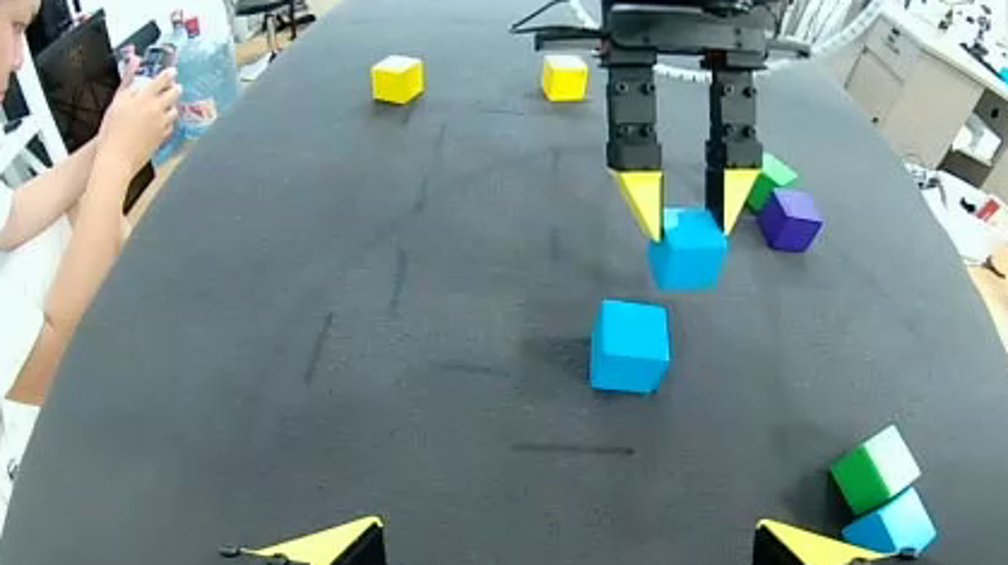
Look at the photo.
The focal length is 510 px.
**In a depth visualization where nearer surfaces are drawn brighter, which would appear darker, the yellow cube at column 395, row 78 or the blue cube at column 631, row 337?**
the yellow cube

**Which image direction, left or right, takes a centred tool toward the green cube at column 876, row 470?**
right

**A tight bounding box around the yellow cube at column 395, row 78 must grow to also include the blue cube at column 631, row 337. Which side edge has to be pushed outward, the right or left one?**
right

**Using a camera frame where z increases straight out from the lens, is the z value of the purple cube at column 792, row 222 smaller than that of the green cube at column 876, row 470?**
no

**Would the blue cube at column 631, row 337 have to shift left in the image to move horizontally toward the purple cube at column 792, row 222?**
no

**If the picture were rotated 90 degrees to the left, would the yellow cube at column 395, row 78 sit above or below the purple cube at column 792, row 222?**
below

